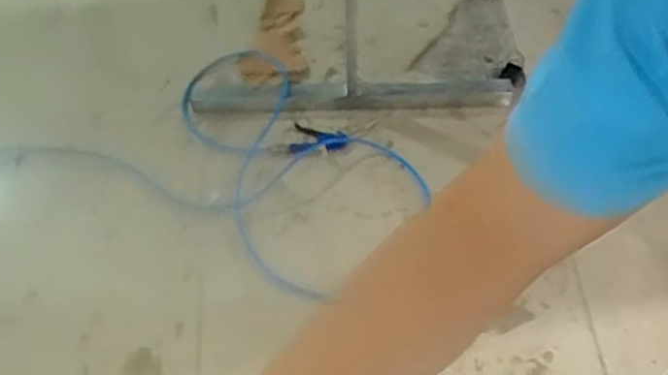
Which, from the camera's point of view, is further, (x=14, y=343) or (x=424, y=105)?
(x=424, y=105)

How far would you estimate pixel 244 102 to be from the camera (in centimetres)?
161.9

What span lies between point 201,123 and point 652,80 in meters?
1.39

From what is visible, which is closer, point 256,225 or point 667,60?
point 667,60

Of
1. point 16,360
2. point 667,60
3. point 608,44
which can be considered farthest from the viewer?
point 16,360

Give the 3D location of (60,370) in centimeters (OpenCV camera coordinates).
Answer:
(-57.6, 38.8, 138.7)

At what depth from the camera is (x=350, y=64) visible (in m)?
1.81

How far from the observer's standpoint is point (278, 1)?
1.72 metres

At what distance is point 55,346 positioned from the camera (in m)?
1.38

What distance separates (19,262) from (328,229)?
69.1 cm

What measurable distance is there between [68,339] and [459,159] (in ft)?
3.19

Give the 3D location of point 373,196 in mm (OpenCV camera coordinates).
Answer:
(92, 20, 1516)

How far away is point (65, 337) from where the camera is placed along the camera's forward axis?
140.7 centimetres

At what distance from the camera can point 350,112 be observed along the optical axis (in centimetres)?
157.8

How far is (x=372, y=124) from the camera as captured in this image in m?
1.58

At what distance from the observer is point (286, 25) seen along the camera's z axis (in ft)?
5.68

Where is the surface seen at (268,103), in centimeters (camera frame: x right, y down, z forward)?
(-16.0, -20.6, 162.6)

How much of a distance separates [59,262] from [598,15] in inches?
57.10

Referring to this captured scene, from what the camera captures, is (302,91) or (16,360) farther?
(302,91)

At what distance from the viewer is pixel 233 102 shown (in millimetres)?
1615

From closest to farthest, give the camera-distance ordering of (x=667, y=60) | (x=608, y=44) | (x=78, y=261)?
(x=667, y=60), (x=608, y=44), (x=78, y=261)

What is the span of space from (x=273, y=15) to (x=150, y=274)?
2.365 ft

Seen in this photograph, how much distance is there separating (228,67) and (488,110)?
0.65 meters
